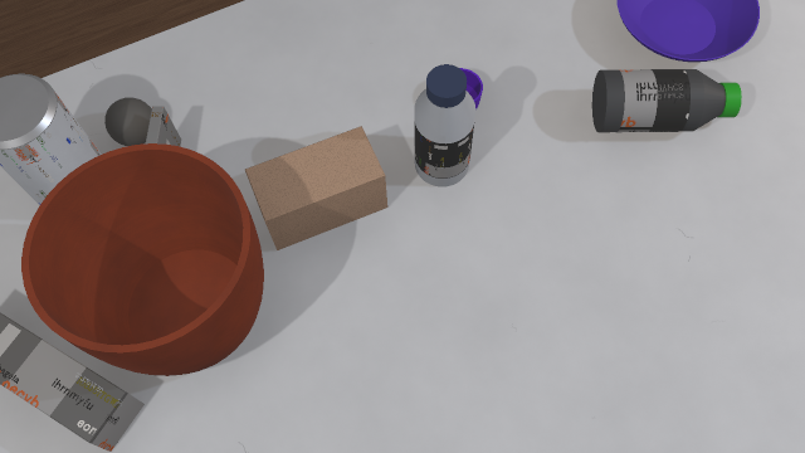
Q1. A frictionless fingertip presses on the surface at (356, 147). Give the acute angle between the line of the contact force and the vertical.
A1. 0 degrees

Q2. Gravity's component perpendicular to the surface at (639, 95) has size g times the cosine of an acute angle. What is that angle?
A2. 23 degrees

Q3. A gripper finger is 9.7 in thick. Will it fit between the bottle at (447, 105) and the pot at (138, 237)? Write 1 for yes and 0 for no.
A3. 0

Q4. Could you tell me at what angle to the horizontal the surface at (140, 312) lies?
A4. 0 degrees

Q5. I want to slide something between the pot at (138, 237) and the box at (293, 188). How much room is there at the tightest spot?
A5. 0.5 in

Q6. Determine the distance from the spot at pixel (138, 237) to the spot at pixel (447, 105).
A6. 10.5 in

